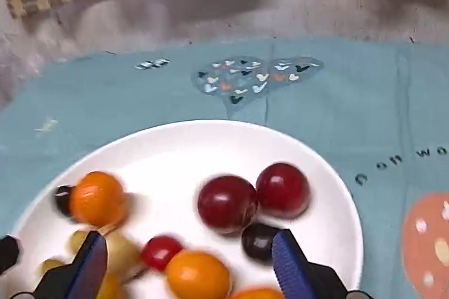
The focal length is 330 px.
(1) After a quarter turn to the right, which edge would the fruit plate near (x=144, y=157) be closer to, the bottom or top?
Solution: top
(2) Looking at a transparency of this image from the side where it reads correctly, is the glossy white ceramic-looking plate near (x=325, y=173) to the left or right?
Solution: right
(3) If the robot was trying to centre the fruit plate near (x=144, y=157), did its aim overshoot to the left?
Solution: no
